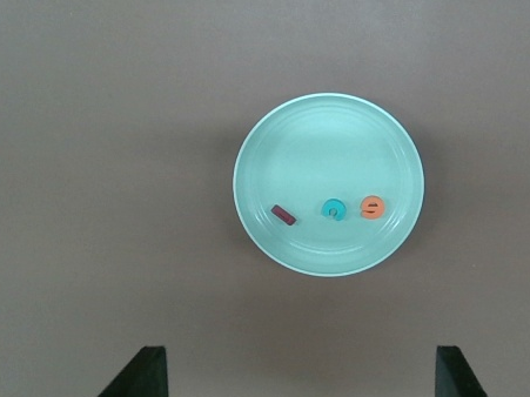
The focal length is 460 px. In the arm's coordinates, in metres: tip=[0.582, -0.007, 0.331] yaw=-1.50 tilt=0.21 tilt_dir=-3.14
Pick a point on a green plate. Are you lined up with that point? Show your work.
Green plate: pixel (326, 146)
Spot straight below the gripper: (325, 151)
Offset right in the picture ≈ 0.001 m
Offset up in the picture ≈ 0.005 m
Picture right, in the arm's axes = (cos(yaw), sin(yaw)) = (cos(-1.50), sin(-1.50)) = (0.071, -0.997)
Picture up, in the arm's axes = (-sin(yaw), cos(yaw)) = (0.997, 0.071)
Move = offset right · picture right + offset up · picture up = 0.001 · (0.071, -0.997) + 0.005 · (0.997, 0.071) = (0.005, -0.001) m
Goal = tip + move = (0.582, -0.007) + (0.005, -0.001) = (0.587, -0.008) m
Length of the move = √(0.005² + (-0.001)²) = 0.005 m
Lined up (within 0.02 m)? 0.005 < 0.02, so yes
